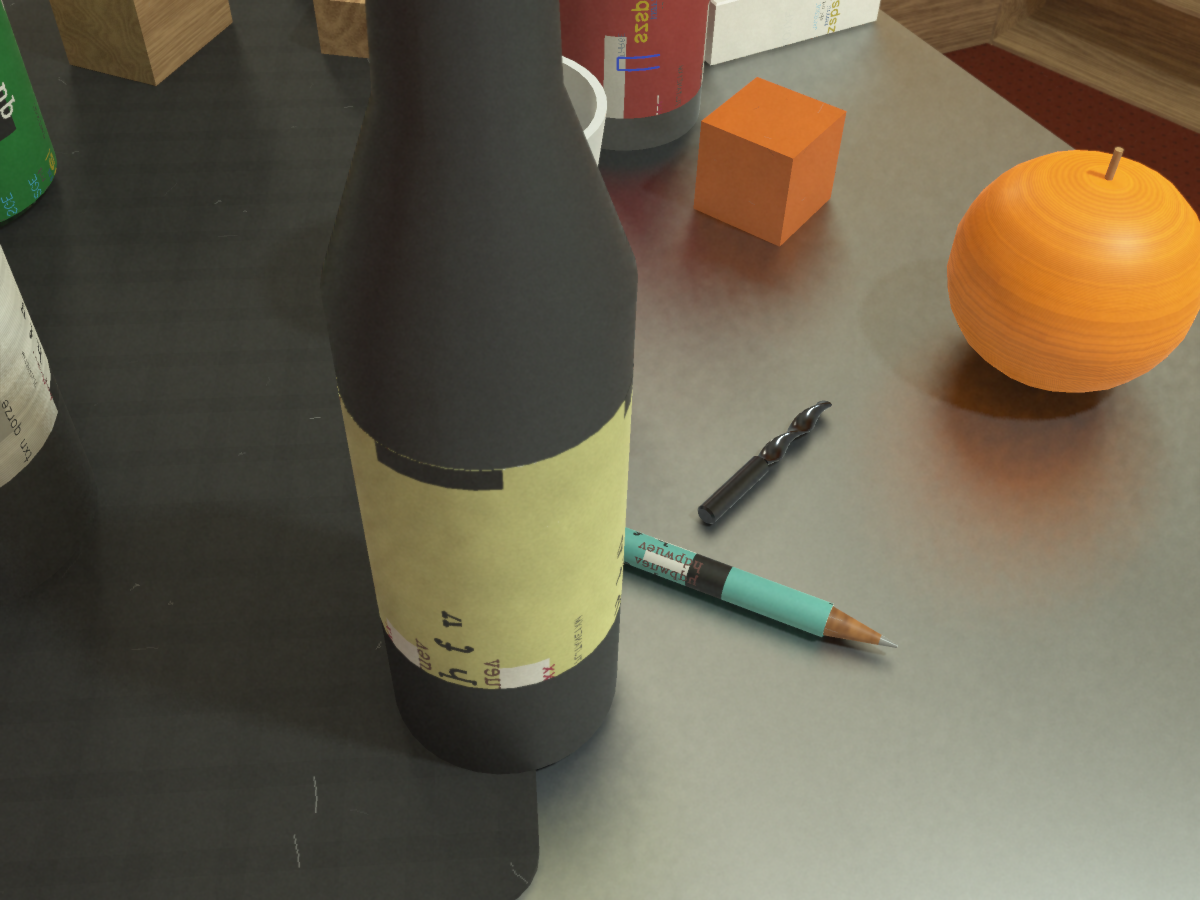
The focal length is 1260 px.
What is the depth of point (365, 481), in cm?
25.6
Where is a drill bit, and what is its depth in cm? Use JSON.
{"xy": [758, 465], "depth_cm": 38.9}
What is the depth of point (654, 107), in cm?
50.3
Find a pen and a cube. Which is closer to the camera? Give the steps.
Pen: at (745, 589), depth ~ 35.3 cm
Cube: at (767, 160), depth ~ 45.3 cm
Compare the depths: 35.3 < 45.3
Closer: pen
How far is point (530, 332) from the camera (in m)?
0.22
